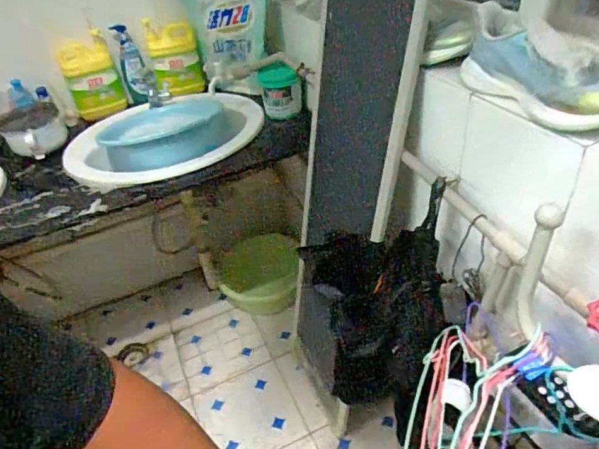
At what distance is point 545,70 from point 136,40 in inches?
45.70

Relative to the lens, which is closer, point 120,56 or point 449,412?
point 449,412

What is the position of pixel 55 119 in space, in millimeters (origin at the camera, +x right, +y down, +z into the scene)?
(-687, -297, 1270)

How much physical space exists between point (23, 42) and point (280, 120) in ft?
2.57

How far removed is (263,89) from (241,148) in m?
0.23

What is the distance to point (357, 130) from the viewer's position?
3.639 feet

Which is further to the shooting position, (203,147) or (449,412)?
(203,147)

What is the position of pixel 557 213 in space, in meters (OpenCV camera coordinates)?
(0.279, -0.012, 0.495)

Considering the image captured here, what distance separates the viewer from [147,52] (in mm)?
1343

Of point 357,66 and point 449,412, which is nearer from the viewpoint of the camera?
point 449,412

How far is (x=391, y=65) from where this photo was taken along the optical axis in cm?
96.4

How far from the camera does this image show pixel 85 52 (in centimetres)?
129.4

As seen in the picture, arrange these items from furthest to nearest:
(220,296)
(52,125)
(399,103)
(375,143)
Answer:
(220,296) → (52,125) → (375,143) → (399,103)

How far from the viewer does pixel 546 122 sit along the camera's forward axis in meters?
0.57

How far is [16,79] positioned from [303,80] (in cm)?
85.0

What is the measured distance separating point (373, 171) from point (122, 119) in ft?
2.46

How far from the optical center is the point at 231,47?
134.3cm

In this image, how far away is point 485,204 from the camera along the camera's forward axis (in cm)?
75.7

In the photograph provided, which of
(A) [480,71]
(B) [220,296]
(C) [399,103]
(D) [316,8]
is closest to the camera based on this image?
(A) [480,71]

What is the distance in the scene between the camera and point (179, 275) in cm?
178.5

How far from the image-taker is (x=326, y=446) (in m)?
1.31

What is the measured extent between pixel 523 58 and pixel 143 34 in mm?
1089

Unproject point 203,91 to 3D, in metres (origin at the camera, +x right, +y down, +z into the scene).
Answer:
(-0.293, -0.407, 1.381)
